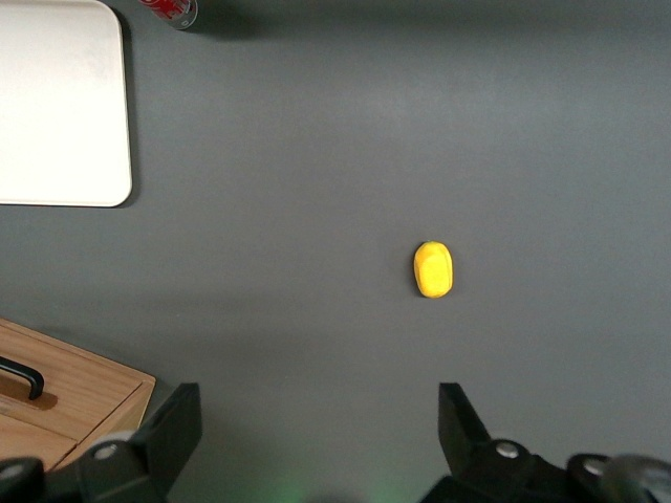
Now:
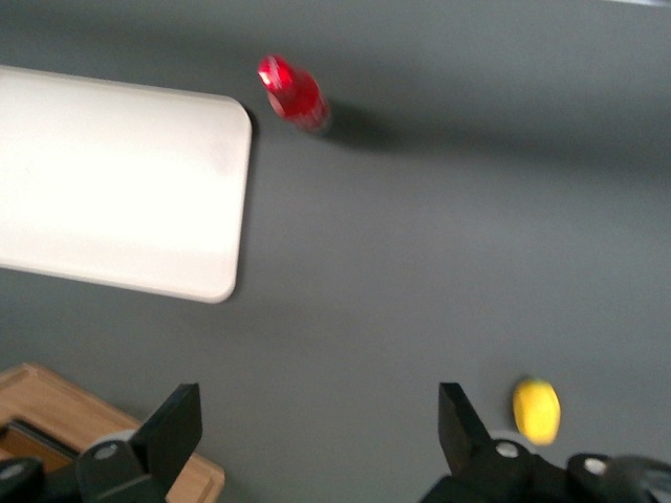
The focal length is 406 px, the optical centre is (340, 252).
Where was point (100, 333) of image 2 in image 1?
[8, 256]
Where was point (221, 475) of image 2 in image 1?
[152, 382]
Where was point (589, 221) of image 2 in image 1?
[455, 82]
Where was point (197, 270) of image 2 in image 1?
[93, 178]
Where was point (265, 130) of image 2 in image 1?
[135, 27]
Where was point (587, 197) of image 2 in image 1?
[450, 59]
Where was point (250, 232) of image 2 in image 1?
[138, 133]
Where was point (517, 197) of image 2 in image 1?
[385, 66]
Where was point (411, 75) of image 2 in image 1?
out of view
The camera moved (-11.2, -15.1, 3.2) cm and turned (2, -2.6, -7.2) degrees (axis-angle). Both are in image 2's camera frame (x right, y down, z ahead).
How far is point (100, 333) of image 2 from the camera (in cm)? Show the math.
In image 1: (8, 256)
Lens distortion: small
Without the rotation = (8, 256) rotated by (-2, 2.6, 7.2) degrees = (39, 231)
Shift in y = 231 - 333 = -102 px
Pixels from centre = 231 - 252 = -21 px
Depth = (focal length * move down - pixels from centre * move ahead) / shift = (406 * (-15.1) - (-21) * 3.2) / (-102) = (-6130.6 - (-67.2)) / (-102) = -6063.4 / (-102) = 59.4 cm
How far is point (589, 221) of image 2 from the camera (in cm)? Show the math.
In image 1: (455, 82)
Lens distortion: small
Without the rotation = (455, 82) rotated by (-2, 2.6, 7.2) degrees = (493, 113)
Shift in y = 113 - 221 = -108 px
Pixels from centre = 113 - 252 = -139 px
Depth = (focal length * move down - pixels from centre * move ahead) / shift = (406 * (-15.1) - (-139) * 3.2) / (-108) = (-6130.6 - (-444.8)) / (-108) = -5685.8 / (-108) = 52.6 cm
